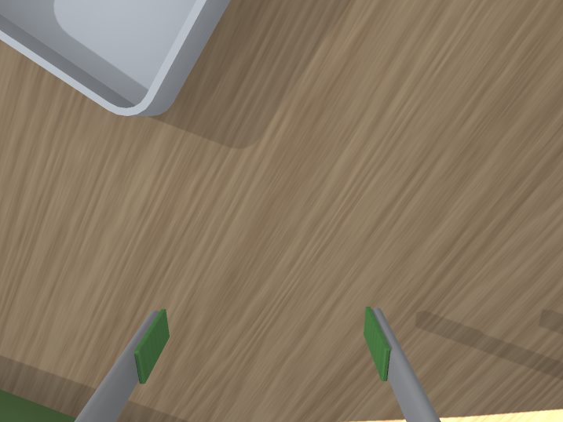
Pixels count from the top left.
i need the depth for point (290, 283)
Estimated at 190 millimeters.
i need the depth for point (2, 338)
Estimated at 201 millimeters.
i need the depth for point (336, 109)
Estimated at 158 millimeters.
i need the depth for point (328, 285)
Estimated at 190 millimeters.
i need the depth for point (64, 258)
Estimated at 184 millimeters.
i need the depth for point (268, 366)
Estimated at 210 millimeters.
What distance is there between point (2, 338) and point (268, 366)?
Estimated: 180 millimeters.
